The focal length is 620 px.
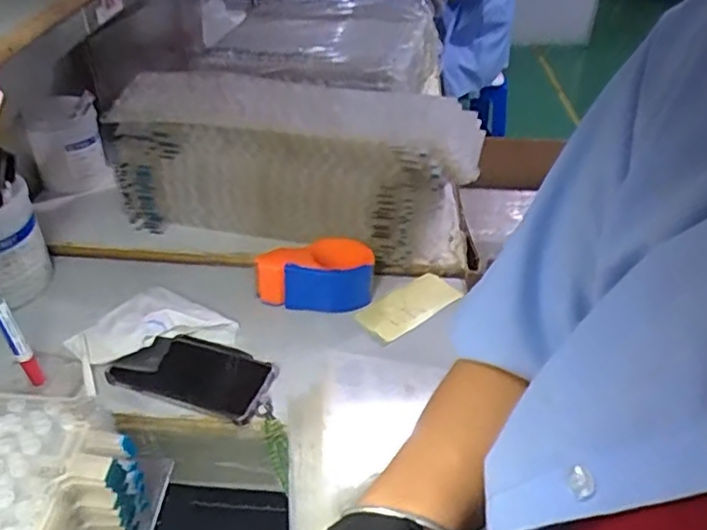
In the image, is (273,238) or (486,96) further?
(486,96)

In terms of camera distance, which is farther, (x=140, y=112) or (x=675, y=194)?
(x=140, y=112)

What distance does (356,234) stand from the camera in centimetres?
80.6

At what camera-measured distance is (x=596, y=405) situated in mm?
236

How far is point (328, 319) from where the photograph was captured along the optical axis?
75.7 centimetres

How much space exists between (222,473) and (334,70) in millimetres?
664

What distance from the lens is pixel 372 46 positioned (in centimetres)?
111.5

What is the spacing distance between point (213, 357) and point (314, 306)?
0.138m

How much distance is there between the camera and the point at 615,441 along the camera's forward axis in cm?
22.8

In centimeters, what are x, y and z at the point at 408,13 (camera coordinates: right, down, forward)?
(11.0, -50.5, 125.5)

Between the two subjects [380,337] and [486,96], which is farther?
[486,96]

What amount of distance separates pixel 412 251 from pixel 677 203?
572mm

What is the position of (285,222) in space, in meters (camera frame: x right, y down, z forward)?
(-0.091, -0.056, 0.824)

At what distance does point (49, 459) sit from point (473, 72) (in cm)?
208.3

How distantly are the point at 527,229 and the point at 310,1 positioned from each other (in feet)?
3.630

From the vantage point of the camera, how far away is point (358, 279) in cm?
74.5

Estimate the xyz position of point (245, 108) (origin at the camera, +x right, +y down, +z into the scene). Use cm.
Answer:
(-13.5, -19.4, 77.0)

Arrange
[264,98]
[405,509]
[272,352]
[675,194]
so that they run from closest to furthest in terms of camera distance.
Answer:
[675,194], [405,509], [272,352], [264,98]

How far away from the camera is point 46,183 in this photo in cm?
92.3

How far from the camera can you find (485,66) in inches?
88.81

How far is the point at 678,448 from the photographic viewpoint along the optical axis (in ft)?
0.694

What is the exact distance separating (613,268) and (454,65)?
6.773 feet

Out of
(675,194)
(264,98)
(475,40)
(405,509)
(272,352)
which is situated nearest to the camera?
(675,194)
